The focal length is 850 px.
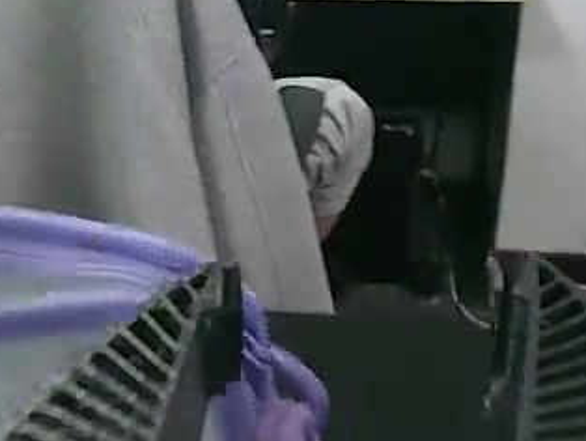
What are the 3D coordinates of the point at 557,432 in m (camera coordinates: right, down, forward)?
(0.028, 0.022, 0.093)

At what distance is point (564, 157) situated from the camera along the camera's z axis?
5.676ft

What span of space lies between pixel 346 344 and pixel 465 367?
0.06 m

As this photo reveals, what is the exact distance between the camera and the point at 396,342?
0.43 m

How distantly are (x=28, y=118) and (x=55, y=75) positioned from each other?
3.4 cm

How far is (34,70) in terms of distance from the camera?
0.56 m

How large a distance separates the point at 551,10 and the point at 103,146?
4.153ft

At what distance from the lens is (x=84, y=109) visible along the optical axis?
1.887ft

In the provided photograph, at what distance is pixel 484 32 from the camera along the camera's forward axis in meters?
1.60

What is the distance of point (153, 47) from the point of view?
21.99 inches

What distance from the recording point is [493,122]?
167.4cm

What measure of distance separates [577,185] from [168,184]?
1.34 m

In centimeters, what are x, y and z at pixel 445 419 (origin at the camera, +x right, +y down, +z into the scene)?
(6.8, 8.8, 38.6)

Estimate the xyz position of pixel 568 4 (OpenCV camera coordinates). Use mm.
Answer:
(533, -416, 1602)

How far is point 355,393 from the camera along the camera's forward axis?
1.323 feet

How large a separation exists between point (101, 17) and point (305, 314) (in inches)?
9.72

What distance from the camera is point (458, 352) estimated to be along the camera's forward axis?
425 mm
